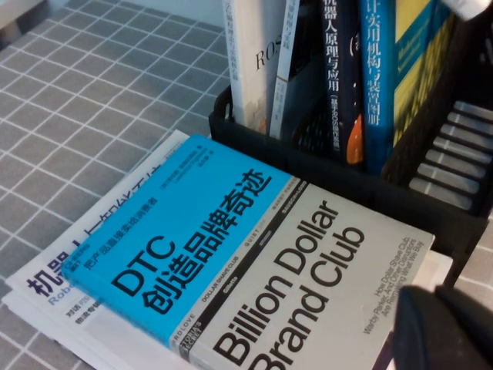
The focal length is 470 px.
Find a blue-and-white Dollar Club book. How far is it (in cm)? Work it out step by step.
Position in the image: (245, 266)
Opposite edges: (114, 214), (388, 332)
Size in the image = sqrt((388 - 114)^2 + (332 - 214)^2) = 298 px
True size ≈ 23.4 cm
Depth = focal length * true size / size in the image = 470 * 23.4 / 298 = 36.9 cm
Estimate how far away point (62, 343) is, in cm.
34.8
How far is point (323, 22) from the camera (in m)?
0.34
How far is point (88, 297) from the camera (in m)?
0.37
